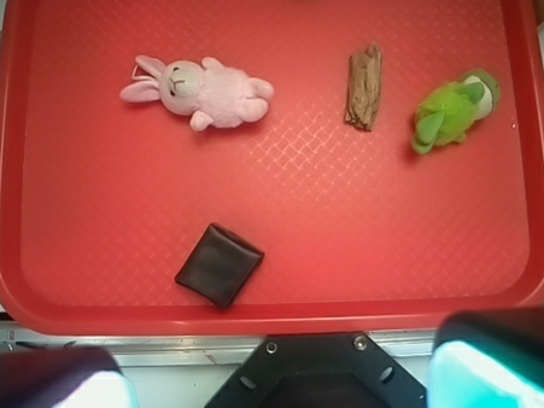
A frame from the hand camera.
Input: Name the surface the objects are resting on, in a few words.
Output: A red textured tray
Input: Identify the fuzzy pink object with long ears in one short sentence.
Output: It is a plush toy bunny.
Input: Length of the straight line joining the green animal near (452, 111) and pixel (47, 138) in centimetres? A rough figure will do.
Output: 30 cm
Input: how far is it the red tray near (281, 279) to the black box near (218, 264)
[centimetres] A rough figure will do.
Output: 5 cm
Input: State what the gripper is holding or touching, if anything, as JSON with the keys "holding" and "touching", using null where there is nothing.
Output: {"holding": null, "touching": null}
